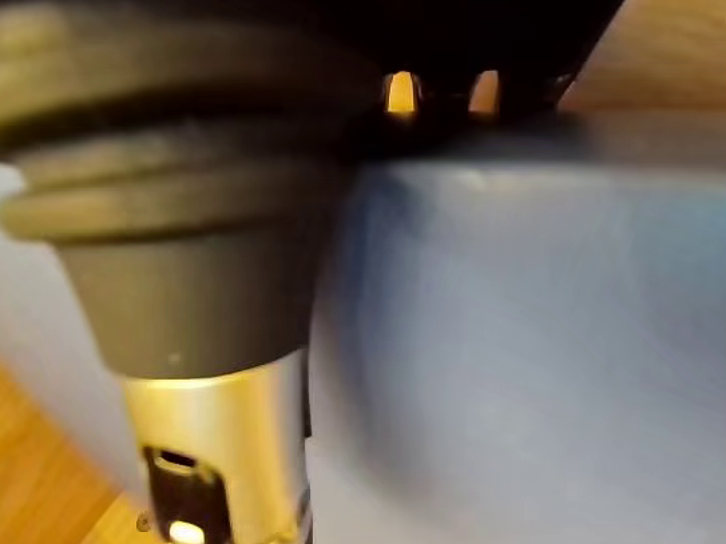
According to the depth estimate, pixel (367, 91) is 8.0 centimeters from the camera.
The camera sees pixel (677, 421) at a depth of 8.3 centimeters.
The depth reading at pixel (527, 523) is 12.1 centimeters.
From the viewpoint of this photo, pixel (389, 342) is 10.7 centimeters away.
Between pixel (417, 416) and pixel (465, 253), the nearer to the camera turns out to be pixel (465, 253).
